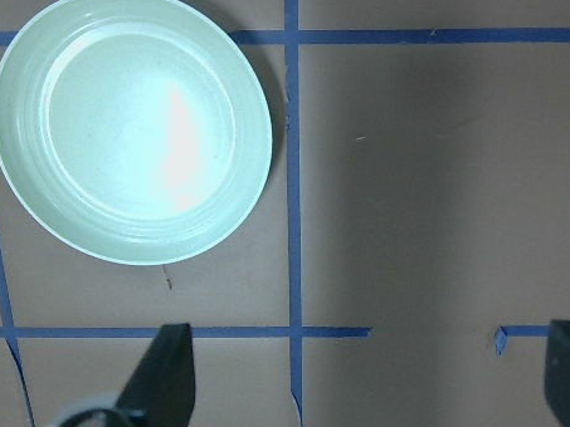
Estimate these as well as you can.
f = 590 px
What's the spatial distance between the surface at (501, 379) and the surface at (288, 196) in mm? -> 241 mm
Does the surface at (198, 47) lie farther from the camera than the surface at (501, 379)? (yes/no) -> no
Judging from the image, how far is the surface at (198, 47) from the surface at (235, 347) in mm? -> 244 mm
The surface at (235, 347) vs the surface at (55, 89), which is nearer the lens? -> the surface at (55, 89)
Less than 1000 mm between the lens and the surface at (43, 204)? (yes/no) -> yes
